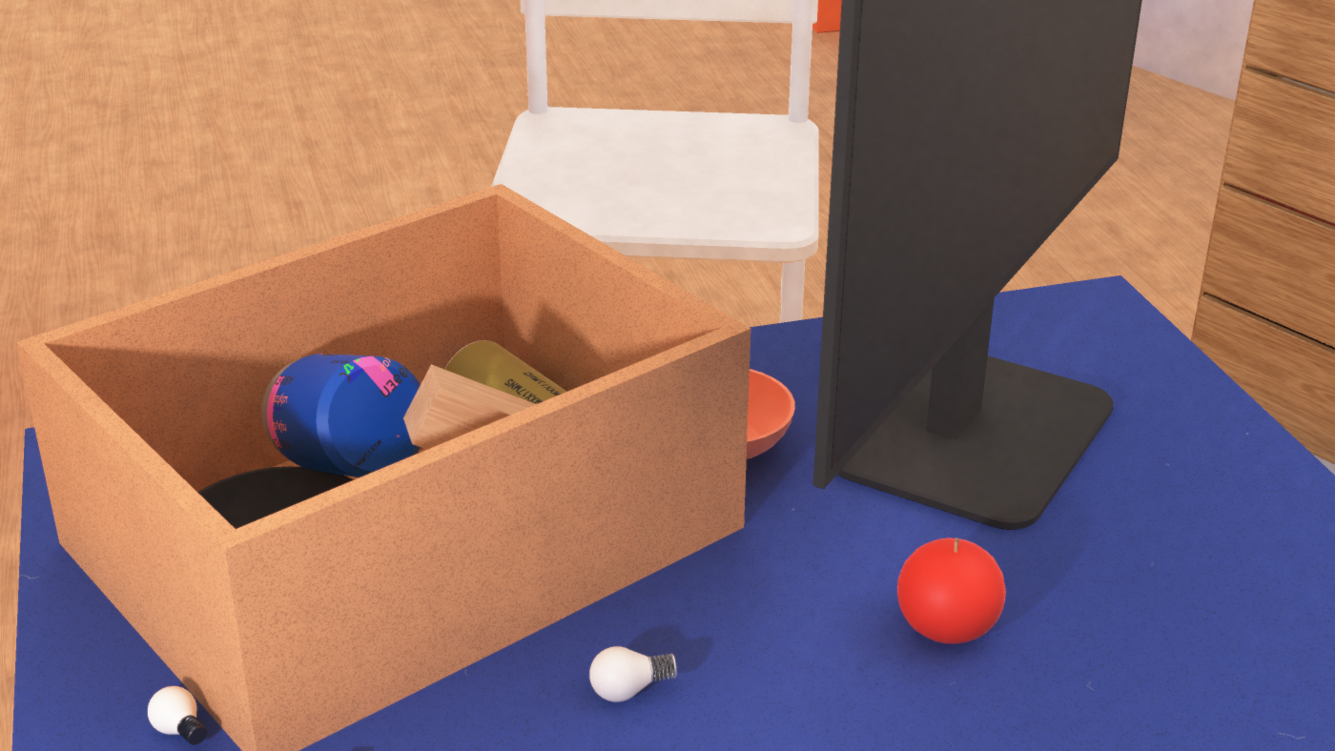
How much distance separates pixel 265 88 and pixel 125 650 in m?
2.836

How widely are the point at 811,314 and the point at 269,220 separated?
3.441 feet

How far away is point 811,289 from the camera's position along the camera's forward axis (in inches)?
121.55

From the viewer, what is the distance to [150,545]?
3.652 ft

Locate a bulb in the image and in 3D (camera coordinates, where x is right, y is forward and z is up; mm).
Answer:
(176, 714), at (-305, 1100, -211)

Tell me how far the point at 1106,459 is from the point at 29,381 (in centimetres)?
80.4

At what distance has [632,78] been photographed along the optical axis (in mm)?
3914

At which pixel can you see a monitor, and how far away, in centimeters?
(947, 231), 120.3 centimeters

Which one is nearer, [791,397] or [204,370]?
[204,370]

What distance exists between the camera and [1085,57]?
138.5cm

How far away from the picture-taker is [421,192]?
11.185 feet

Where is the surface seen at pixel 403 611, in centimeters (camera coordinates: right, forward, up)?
(-16.6, 111.5, -14.9)

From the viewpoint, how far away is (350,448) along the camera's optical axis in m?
1.212

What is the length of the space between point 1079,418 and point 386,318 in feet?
1.830

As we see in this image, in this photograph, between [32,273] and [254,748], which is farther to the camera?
[32,273]

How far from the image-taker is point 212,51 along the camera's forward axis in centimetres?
403.7

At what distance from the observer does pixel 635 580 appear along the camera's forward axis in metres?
1.253

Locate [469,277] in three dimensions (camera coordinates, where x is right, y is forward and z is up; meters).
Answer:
(-0.159, 1.418, 0.078)

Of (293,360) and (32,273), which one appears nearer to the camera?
(293,360)
